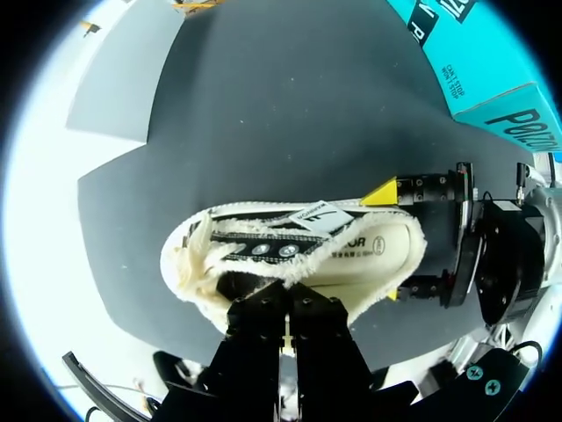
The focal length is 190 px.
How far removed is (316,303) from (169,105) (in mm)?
277

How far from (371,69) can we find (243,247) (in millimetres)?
233

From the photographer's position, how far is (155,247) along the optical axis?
0.690 feet

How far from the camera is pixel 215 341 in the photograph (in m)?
0.22

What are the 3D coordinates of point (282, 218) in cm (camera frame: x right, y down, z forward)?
(-0.3, 0.2, 13.8)

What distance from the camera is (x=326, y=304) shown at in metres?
0.08

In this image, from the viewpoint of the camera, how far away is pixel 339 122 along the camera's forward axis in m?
0.17

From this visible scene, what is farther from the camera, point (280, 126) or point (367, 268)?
point (280, 126)

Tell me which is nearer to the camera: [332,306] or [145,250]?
[332,306]

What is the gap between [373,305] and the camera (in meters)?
0.19

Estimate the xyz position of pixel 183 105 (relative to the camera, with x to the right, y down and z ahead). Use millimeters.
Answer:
(-131, -142, 180)

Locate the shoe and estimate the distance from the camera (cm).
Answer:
(351, 254), 15.3 cm

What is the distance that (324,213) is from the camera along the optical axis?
0.443 feet

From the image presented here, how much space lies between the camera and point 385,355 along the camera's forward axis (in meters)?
0.20

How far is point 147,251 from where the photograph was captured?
214 mm

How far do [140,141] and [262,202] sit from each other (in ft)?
0.65

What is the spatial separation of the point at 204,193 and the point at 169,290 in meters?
0.16

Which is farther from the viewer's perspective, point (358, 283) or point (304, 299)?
point (358, 283)
